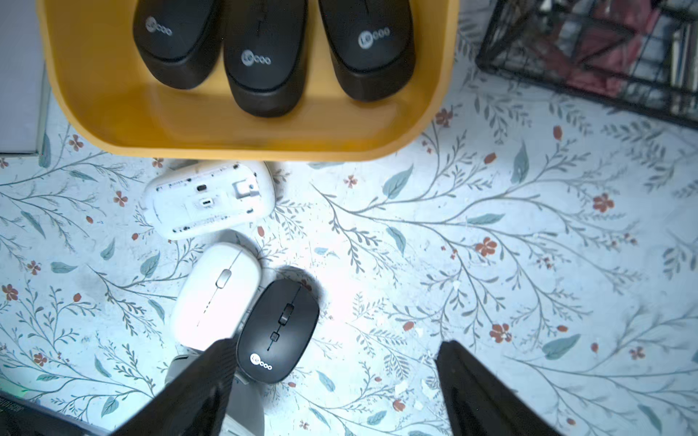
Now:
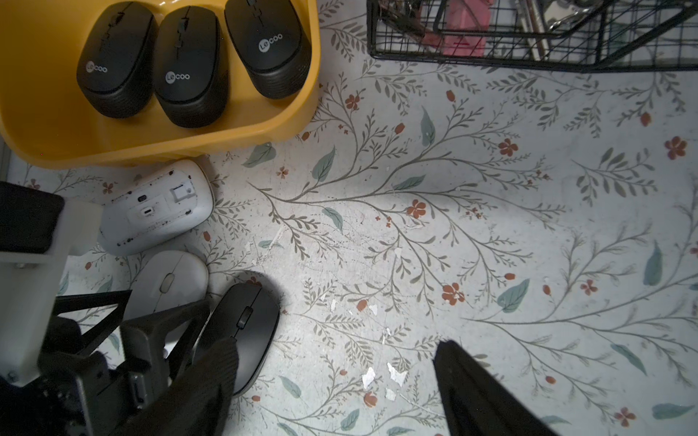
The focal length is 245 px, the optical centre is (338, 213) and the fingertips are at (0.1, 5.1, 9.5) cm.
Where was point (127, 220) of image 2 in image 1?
[184, 208]
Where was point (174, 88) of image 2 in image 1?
[250, 71]
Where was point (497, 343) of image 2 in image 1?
[531, 383]
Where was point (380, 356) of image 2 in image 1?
[416, 373]
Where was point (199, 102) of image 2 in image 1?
[276, 93]
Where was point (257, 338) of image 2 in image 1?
[298, 335]
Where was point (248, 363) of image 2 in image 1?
[288, 354]
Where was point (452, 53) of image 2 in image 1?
[576, 83]
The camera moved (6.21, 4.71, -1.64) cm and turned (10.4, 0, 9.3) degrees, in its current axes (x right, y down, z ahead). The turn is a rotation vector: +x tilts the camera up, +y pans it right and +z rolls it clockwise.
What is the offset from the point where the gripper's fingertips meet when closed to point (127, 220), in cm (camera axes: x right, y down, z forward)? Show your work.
Match in image 1: (184, 208)
Lens distortion: small
Without the rotation = (184, 208) rotated by (-10.4, 0, -9.3) degrees = (185, 278)
Shift in x = 185 − 127 = 58 px
Pixels from centre = 185 − 338 = -153 px
Depth = (focal length × move right − pixels from centre × move ahead) ÷ shift = (245 × 6.21 − (-153) × (-1.64)) ÷ 58 = (1521.45 − 250.92) ÷ 58 = 1270.53 ÷ 58 = 21.9 cm
Right of the camera = (x − centre x) × depth ÷ focal length = (127 − 338) × 21.9 ÷ 245 = -18.9 cm
Down from the camera = (y − centre y) × depth ÷ focal length = (220 − 213) × 21.9 ÷ 245 = 0.6 cm
Offset = (right, down, depth) − fingertips = (-18.9, 0.6, 21.9) − (0.1, 5.1, 9.5) = (-19.0, -4.5, 12.4) cm
Between the fingers? no
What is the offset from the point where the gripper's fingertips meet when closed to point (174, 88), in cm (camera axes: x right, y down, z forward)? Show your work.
Match in image 1: (250, 71)
Lens distortion: small
Without the rotation = (250, 71) rotated by (-10.4, 0, -9.3) degrees = (240, 139)
Shift in x = 240 − 174 = 66 px
Pixels from centre = 240 − 338 = -98 px
Depth = (focal length × move right − pixels from centre × move ahead) ÷ shift = (245 × 6.21 − (-98) × (-1.64)) ÷ 66 = (1521.45 − 160.72) ÷ 66 = 1360.73 ÷ 66 = 20.6 cm
Right of the camera ≈ -13.8 cm
Down from the camera ≈ -9.9 cm
Offset = (right, down, depth) − fingertips = (-13.8, -9.9, 20.6) − (0.1, 5.1, 9.5) = (-13.9, -15.0, 11.1) cm
Between the fingers? no
